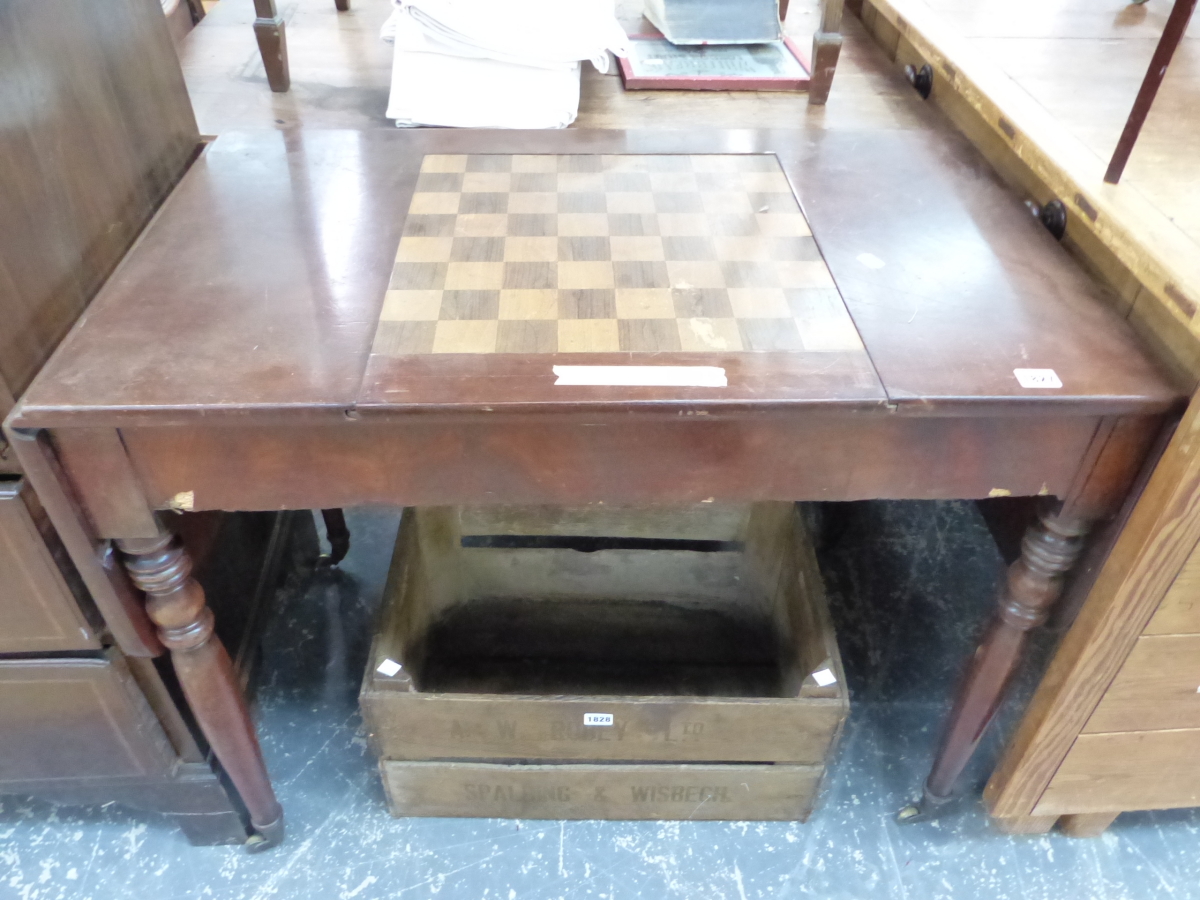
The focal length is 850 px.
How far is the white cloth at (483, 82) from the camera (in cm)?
114.7
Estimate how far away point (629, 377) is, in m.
0.700
